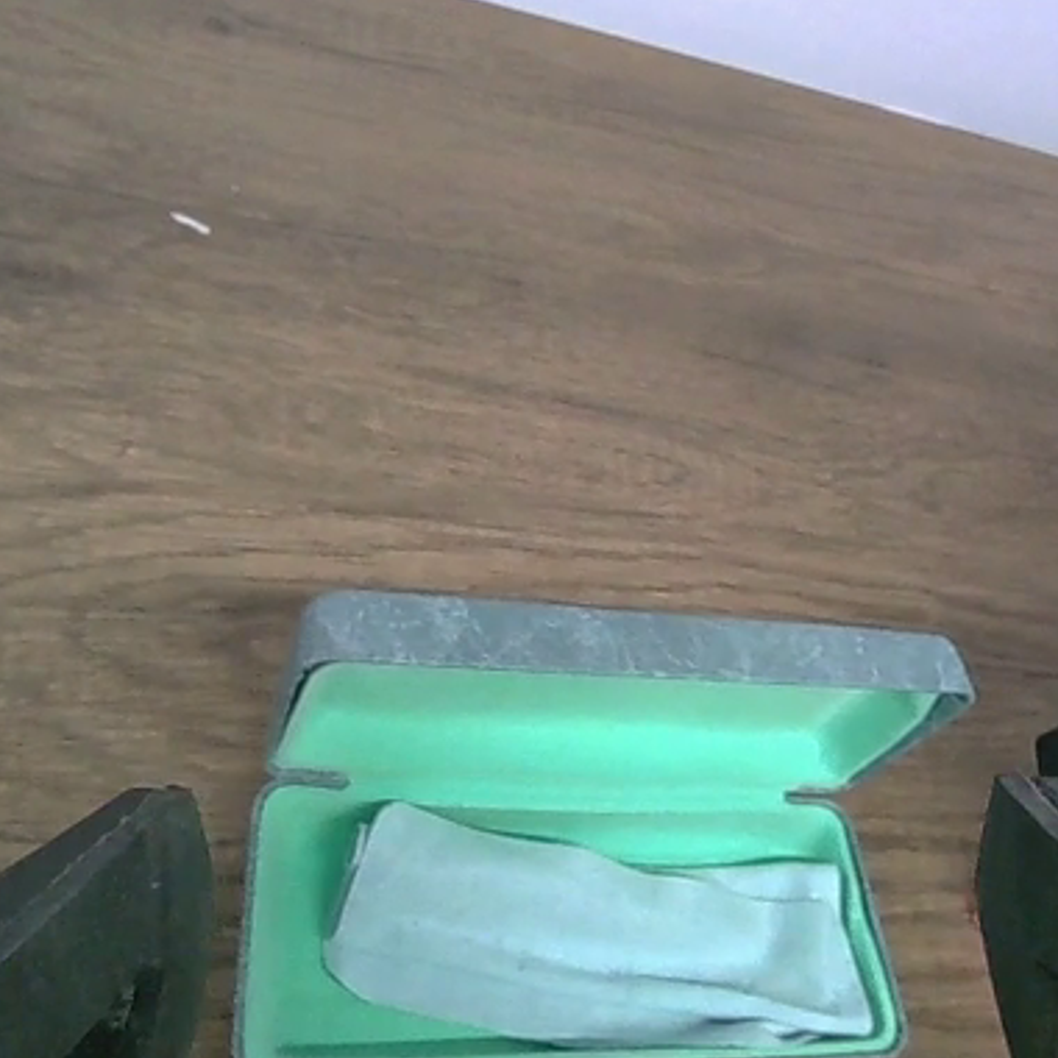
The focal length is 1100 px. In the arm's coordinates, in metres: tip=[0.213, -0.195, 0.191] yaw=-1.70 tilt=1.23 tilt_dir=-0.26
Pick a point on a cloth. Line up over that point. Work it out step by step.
Cloth: pixel (533, 942)
Where the gripper would land: below the picture
Gap right in the picture ≈ 0.046 m
Gap up in the picture ≈ 0.055 m
Picture right, in the arm's axes = (cos(yaw), sin(yaw)) = (cos(-1.70), sin(-1.70)) = (-0.129, -0.992)
Picture up, in the arm's axes = (-sin(yaw), cos(yaw)) = (0.992, -0.129)
Move = gap right × picture right + gap up × picture up = 0.046 × (-0.129, -0.992) + 0.055 × (0.992, -0.129) = (0.049, -0.053) m
Target = tip + move = (0.213, -0.195) + (0.049, -0.053) = (0.262, -0.248) m
Length of the move = √(0.049² + (-0.053)²) = 0.072 m
Lined up to begin with (within 0.02 m)? 0.072 ≥ 0.02, so no
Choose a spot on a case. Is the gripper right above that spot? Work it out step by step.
Case: pixel (638, 736)
Where the gripper would land: below the picture
Gap right in the picture ≈ 0.068 m
Gap up in the picture ≈ 0.107 m
Picture right, in the arm's axes = (cos(yaw), sin(yaw)) = (cos(-1.70), sin(-1.70)) = (-0.129, -0.992)
Picture up, in the arm's axes = (-sin(yaw), cos(yaw)) = (0.992, -0.129)
Move = gap right × picture right + gap up × picture up = 0.068 × (-0.129, -0.992) + 0.107 × (0.992, -0.129) = (0.097, -0.081) m
Target = tip + move = (0.213, -0.195) + (0.097, -0.081) = (0.310, -0.276) m
Length of the move = √(0.097² + (-0.081)²) = 0.126 m
Lined up (within 0.02 m)? 0.126 ≥ 0.02, so no
